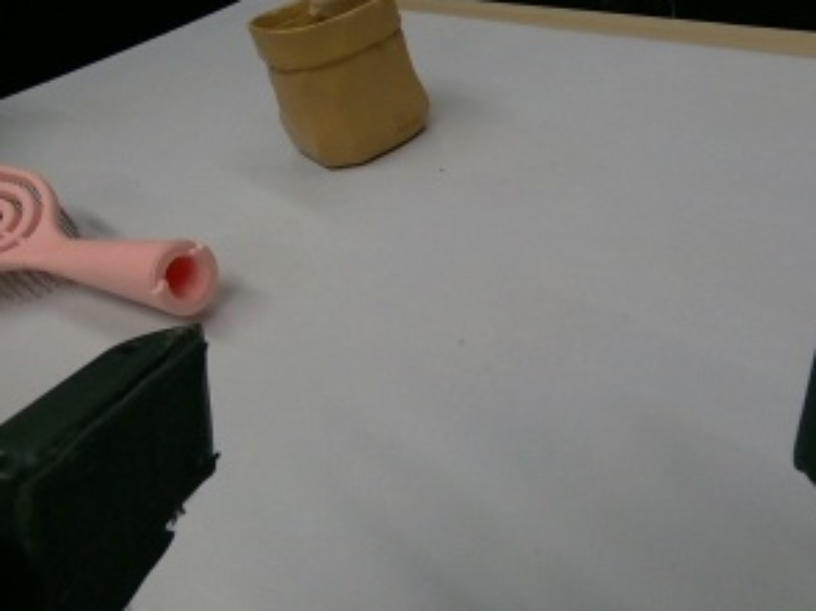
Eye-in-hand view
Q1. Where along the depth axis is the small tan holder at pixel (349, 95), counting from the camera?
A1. 12.1 inches

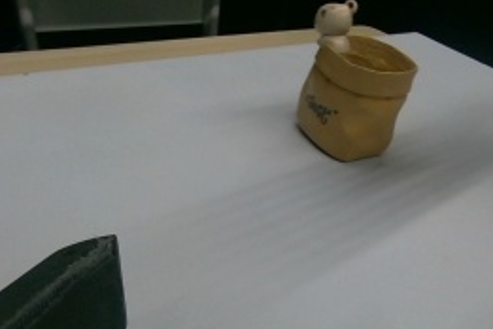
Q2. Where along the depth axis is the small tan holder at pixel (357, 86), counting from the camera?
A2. 11.4 inches

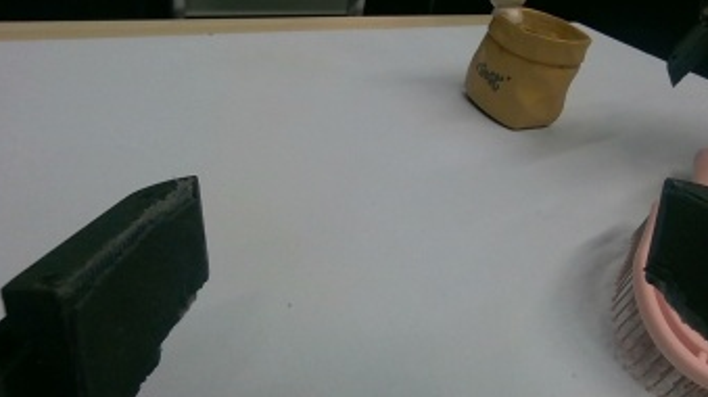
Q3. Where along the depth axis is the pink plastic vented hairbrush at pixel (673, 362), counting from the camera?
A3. 6.9 inches

